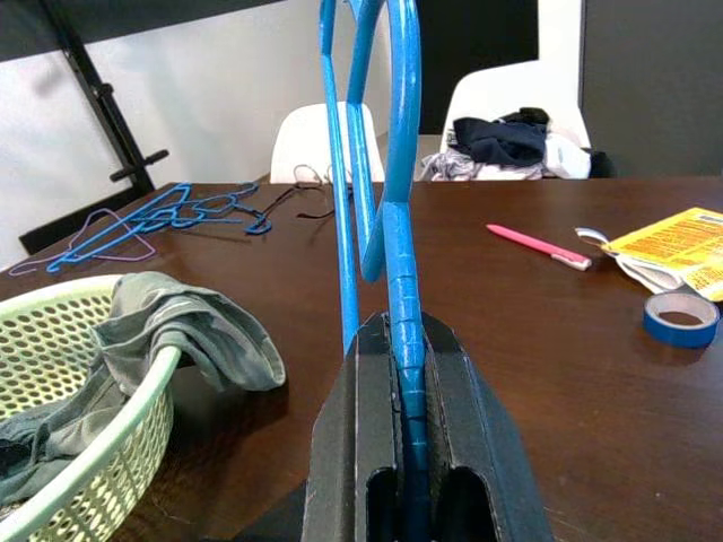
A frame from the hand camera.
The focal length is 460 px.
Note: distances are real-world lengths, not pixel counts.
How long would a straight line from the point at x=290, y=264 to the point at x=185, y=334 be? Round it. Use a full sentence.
Taking depth into account, the point at x=290, y=264 and the point at x=185, y=334 are 26 cm apart.

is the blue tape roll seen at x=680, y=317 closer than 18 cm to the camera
No

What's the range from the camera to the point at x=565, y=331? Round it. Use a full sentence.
The distance between the lens and the point at x=565, y=331 is 37 cm.

